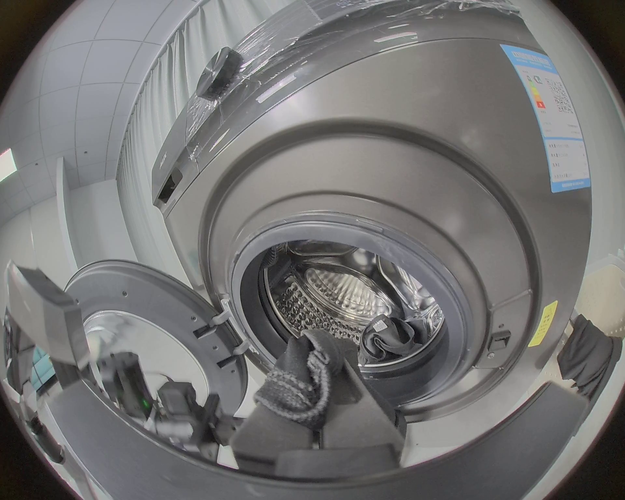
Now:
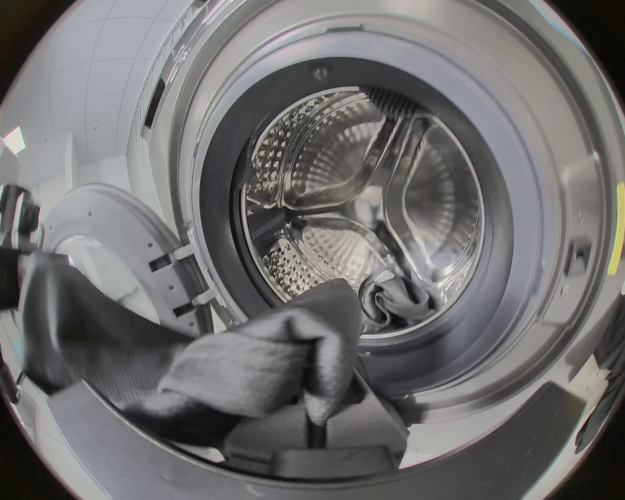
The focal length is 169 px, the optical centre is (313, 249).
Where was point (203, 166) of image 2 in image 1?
[245, 269]
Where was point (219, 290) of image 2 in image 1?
[252, 342]
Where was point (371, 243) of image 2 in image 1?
[367, 283]
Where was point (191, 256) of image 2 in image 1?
[227, 320]
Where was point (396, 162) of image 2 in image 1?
hidden
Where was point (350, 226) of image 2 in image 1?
[348, 271]
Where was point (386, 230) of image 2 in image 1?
[379, 272]
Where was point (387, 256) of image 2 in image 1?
[380, 292]
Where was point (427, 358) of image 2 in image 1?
[411, 381]
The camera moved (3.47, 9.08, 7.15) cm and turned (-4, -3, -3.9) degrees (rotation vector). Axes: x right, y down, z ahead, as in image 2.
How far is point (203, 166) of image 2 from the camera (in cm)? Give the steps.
Same point in image 1: (245, 269)
Lens distortion: too large to triangulate
Depth ≈ 14.5 cm
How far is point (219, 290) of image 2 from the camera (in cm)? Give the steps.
Same point in image 1: (252, 342)
Lens distortion: too large to triangulate
Depth ≈ 23.6 cm
